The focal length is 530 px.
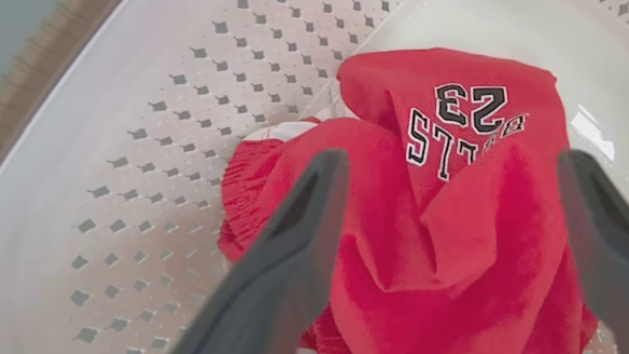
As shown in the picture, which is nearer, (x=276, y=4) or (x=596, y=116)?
(x=276, y=4)

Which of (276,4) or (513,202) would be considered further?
(276,4)

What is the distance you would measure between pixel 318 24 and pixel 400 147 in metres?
0.076

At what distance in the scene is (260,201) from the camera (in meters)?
0.230

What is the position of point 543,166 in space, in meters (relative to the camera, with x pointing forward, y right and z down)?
(0.190, 0.085, -0.002)

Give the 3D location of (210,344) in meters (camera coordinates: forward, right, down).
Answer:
(0.073, -0.012, 0.020)

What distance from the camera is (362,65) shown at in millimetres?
268

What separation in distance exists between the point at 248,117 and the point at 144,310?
0.090 metres

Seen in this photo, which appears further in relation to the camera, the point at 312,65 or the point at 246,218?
the point at 312,65

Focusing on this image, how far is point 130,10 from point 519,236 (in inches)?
5.99

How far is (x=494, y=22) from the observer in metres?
0.279

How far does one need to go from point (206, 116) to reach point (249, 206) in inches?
1.70

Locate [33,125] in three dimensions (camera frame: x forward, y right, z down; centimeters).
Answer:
(18.4, -8.3, -1.7)

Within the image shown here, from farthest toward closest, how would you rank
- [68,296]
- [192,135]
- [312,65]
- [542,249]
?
1. [312,65]
2. [192,135]
3. [68,296]
4. [542,249]

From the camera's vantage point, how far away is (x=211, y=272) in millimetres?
293

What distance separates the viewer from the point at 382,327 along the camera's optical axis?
0.210m

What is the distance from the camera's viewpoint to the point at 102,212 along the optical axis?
0.228 meters

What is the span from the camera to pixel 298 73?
271 millimetres

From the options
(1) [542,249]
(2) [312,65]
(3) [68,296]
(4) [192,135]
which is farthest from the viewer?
(2) [312,65]

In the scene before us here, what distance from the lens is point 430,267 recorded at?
0.195 meters

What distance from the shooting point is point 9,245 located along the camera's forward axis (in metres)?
0.200

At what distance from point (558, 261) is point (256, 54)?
0.496 feet

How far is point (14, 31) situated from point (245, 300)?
14.44 inches
